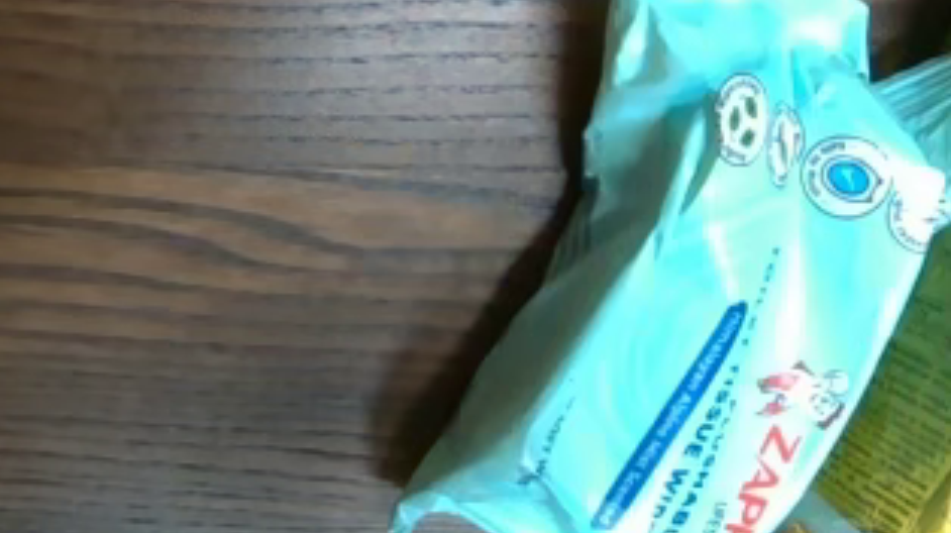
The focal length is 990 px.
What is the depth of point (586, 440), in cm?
17.6
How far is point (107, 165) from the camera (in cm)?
18.3
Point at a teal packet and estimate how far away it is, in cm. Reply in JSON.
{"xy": [649, 422], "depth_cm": 17.5}
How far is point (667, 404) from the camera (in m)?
0.17
